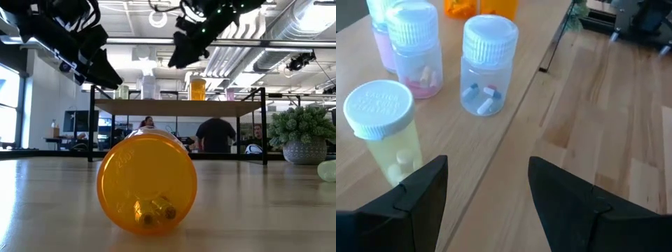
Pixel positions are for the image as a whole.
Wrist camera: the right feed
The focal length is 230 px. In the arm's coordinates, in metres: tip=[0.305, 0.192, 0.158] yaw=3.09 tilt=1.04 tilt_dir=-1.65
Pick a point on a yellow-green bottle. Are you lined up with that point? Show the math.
Yellow-green bottle: at (384, 131)
Where the gripper would land if lowered straight down: (476, 248)
Offset right in the image ≈ -0.044 m
Offset up in the image ≈ -0.001 m
Image right, in the arm's axes = (cos(yaw), sin(yaw)) = (cos(3.09), sin(3.09)) = (-0.999, 0.052)
Image up, in the arm's axes = (-sin(yaw), cos(yaw)) = (-0.052, -0.999)
Move = offset right × image right + offset up × image up = -0.044 × (-0.999, 0.052) + (-0.001) × (-0.052, -0.999) = (0.044, -0.001) m
Target = tip + move = (0.305, 0.192) + (0.044, -0.001) = (0.349, 0.191) m
Length of the move = √(0.044² + (-0.001)²) = 0.044 m
Lined up (within 0.02 m)? 0.044 ≥ 0.02, so no
